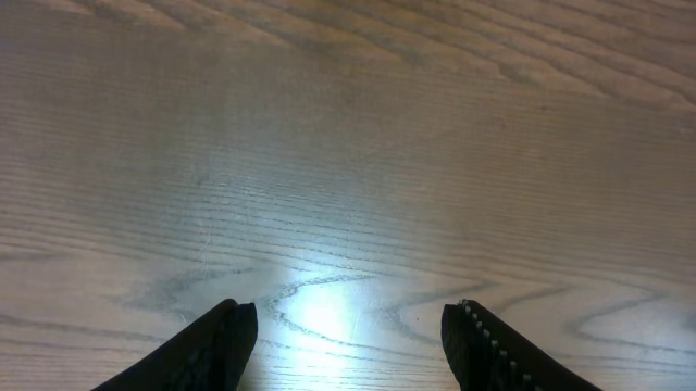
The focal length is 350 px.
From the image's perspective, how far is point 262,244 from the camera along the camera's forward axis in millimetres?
295

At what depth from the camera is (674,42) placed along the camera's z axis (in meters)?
0.29

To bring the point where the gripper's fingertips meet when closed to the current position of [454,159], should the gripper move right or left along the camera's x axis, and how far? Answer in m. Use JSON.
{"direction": "right", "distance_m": 0.088}

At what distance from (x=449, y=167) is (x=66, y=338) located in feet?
1.16

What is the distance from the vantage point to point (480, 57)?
0.913 ft

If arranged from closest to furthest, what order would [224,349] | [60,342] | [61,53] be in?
[224,349]
[61,53]
[60,342]

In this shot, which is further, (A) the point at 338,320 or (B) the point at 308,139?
(A) the point at 338,320

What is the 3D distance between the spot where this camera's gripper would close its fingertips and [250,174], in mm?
206

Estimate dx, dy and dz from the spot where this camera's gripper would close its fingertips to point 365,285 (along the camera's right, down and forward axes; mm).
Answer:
(15, 46, 221)

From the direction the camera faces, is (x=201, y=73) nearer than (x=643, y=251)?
Yes

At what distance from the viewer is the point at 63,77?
0.25 metres

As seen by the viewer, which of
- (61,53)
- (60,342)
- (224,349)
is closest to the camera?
(224,349)

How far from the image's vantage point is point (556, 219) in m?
0.32

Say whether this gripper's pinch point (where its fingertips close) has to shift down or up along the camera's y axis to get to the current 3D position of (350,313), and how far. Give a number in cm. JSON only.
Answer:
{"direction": "down", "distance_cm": 7.3}

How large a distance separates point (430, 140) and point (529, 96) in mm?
91

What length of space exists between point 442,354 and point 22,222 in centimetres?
37.5

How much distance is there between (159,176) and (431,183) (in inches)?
8.57

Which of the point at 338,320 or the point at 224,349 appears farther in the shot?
the point at 338,320

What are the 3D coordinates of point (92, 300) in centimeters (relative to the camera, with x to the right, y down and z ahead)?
(-21.3, 8.6, 28.9)

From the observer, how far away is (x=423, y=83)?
0.28 metres

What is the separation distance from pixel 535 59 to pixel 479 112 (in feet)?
0.20

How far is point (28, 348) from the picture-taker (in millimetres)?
293

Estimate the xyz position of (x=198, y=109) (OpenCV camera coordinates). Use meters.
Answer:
(-0.114, -0.065, 0.263)

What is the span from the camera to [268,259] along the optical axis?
29.9 centimetres

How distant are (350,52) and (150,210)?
0.650 ft

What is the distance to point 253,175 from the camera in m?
0.28

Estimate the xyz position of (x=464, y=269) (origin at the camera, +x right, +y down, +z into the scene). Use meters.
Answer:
(0.105, 0.068, 0.324)
